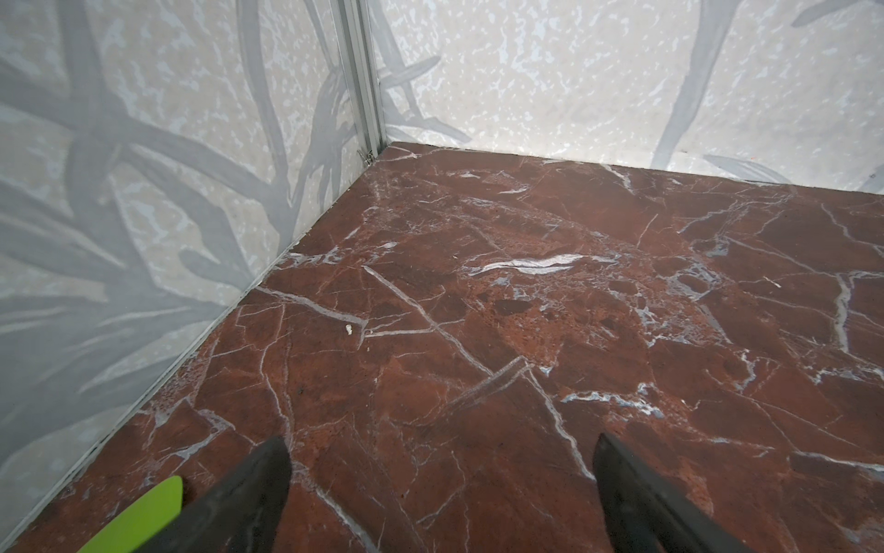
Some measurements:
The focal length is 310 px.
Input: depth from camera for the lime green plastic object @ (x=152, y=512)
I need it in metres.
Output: 0.151 m
